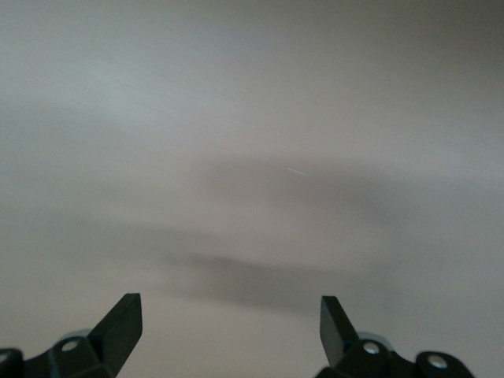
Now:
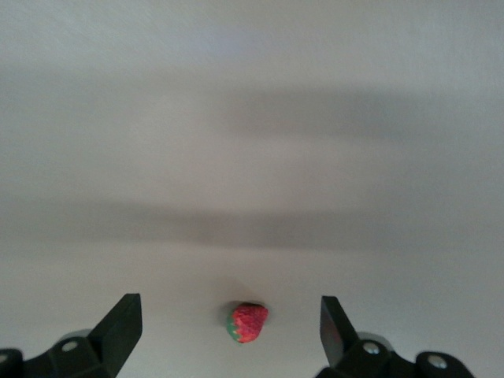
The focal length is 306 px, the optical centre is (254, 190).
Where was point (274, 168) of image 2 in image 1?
[434, 328]
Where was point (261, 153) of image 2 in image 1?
[425, 314]
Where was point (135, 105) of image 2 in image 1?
[324, 260]
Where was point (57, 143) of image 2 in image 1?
[242, 283]
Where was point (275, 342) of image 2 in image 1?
out of view
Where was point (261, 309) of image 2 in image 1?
out of view
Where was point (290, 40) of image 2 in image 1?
[472, 224]
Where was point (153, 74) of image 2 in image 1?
[348, 237]
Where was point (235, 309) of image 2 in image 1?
out of view
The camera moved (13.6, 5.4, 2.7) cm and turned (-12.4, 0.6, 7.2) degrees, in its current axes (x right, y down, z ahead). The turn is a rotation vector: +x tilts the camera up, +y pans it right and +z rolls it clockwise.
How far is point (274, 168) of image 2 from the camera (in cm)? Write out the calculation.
Match in image 1: (434, 328)
Lens distortion: small
Without the rotation = (434, 328) rotated by (12.4, -0.6, -7.2) degrees = (430, 233)
Shift in x = 430 - 274 = 156 px
Pixels from centre = 430 - 254 = 176 px
Depth = (focal length * move right - pixels from centre * move ahead) / shift = (306 * 13.6 - 176 * 2.7) / 156 = (4161.6 - 475.2) / 156 = 3686.4 / 156 = 23.6 cm
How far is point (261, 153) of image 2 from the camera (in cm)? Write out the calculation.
Match in image 1: (425, 314)
Lens distortion: small
Without the rotation = (425, 314) rotated by (12.4, -0.6, -7.2) degrees = (421, 221)
Shift in x = 421 - 261 = 160 px
Pixels from centre = 421 - 254 = 167 px
Depth = (focal length * move right - pixels from centre * move ahead) / shift = (306 * 13.6 - 167 * 2.7) / 160 = (4161.6 - 450.9) / 160 = 3710.7 / 160 = 23.2 cm
